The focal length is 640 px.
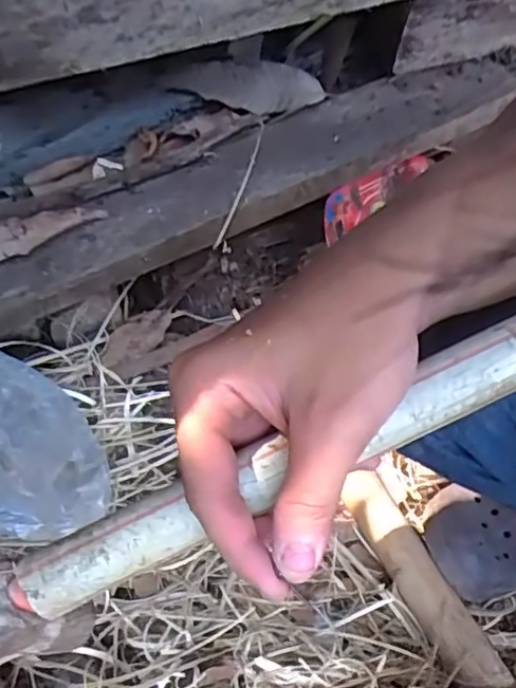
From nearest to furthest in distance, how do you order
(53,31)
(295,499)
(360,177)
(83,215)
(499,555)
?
(295,499) < (499,555) < (53,31) < (83,215) < (360,177)

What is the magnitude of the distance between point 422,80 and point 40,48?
490mm

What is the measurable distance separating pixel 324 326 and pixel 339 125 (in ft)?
2.299

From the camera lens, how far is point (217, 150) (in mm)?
824

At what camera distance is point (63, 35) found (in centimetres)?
64.2

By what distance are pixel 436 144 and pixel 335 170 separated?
0.525ft

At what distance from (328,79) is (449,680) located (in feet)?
2.543

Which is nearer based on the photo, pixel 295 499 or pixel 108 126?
pixel 295 499

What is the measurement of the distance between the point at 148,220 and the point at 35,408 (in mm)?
248

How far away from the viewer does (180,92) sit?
0.845m

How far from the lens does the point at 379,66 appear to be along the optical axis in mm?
919

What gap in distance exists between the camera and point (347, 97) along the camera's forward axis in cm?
88.8

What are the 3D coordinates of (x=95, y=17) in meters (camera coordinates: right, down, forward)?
(-0.141, -0.280, 0.640)

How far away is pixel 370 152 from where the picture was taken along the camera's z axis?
0.821m

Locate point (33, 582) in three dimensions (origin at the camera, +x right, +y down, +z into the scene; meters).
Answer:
(-0.079, 0.084, 0.217)

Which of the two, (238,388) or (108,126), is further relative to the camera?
(108,126)

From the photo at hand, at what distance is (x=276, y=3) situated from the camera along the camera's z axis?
69.0 cm

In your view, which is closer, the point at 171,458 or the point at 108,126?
the point at 171,458

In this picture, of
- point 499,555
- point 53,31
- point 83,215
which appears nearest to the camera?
point 499,555

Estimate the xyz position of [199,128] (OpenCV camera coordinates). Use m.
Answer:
(-0.068, -0.250, 0.839)

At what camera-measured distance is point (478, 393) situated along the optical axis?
223 mm

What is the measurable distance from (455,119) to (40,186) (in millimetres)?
513

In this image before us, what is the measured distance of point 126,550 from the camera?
0.218 metres
